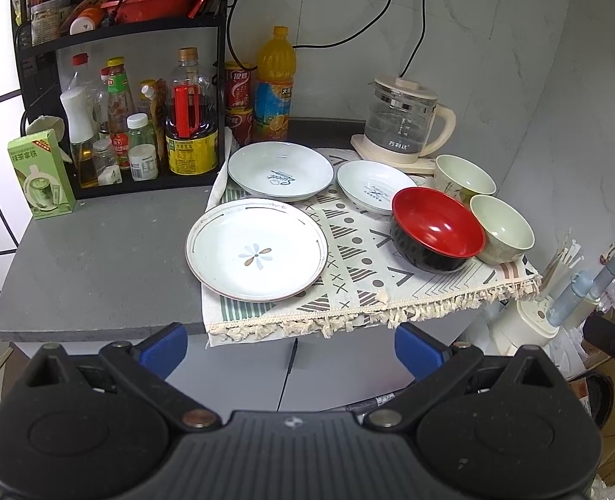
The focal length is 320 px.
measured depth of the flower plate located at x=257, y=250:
0.463 meters
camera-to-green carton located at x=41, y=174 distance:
0.392 meters
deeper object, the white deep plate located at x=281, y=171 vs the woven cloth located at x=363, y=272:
the white deep plate
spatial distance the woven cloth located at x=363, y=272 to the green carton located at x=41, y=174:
0.569 meters
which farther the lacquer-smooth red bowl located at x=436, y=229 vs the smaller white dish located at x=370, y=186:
the smaller white dish
